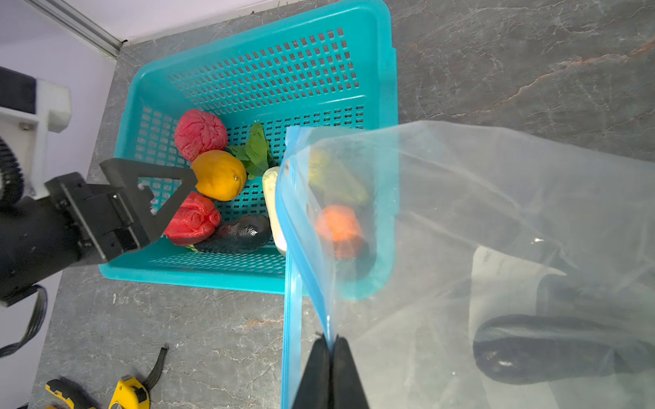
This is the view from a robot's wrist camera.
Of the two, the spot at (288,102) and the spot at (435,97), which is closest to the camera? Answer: the spot at (435,97)
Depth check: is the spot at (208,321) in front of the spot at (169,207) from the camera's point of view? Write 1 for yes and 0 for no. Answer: 0
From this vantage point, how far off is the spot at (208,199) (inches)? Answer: 13.9 inches
